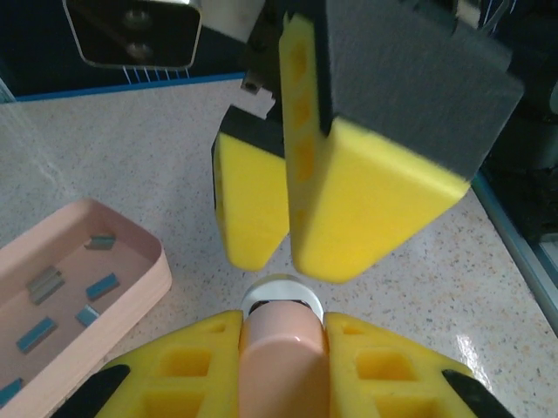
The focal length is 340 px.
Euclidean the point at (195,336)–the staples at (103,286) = 10 inches
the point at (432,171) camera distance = 3 inches
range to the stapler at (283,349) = 3 inches
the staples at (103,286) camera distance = 11 inches
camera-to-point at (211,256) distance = 12 inches
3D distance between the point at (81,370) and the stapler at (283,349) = 9 inches
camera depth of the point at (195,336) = 3 inches
